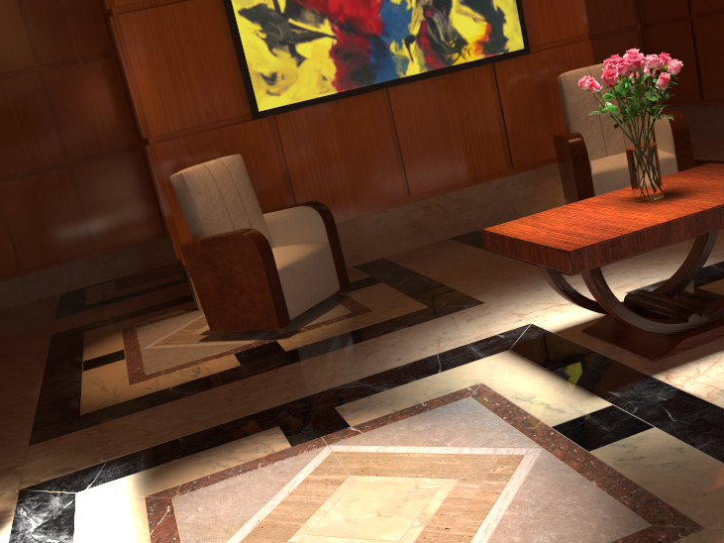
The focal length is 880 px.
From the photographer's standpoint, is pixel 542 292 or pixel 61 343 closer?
pixel 542 292

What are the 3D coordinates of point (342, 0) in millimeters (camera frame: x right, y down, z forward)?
(-128, -1749, 5665)

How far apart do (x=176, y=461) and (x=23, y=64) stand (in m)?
4.99

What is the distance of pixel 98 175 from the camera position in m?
7.54

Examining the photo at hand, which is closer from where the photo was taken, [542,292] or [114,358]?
[542,292]

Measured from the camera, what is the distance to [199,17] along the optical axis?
5487mm

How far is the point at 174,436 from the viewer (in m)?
3.67

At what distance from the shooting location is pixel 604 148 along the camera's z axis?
5.80m

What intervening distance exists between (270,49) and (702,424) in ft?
12.4

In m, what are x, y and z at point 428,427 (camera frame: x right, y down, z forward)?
(0.24, 0.56, 3.18)

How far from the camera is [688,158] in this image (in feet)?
17.8

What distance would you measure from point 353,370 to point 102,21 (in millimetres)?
4748

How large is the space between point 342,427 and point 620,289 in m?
1.66

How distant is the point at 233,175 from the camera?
5.19m

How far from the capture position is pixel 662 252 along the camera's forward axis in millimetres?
4684

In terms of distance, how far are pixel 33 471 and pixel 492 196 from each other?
376cm

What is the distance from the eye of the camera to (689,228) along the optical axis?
3.13 metres

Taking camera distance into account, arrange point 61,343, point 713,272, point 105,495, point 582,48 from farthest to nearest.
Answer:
point 582,48
point 61,343
point 713,272
point 105,495

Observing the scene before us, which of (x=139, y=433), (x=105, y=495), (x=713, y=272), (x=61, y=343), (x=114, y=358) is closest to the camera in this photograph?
(x=105, y=495)

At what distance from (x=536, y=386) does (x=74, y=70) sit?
5.50 m

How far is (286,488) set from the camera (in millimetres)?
2953

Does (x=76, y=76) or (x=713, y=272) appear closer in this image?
(x=713, y=272)

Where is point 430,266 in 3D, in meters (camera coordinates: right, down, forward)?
(0.43, -0.03, 5.57)
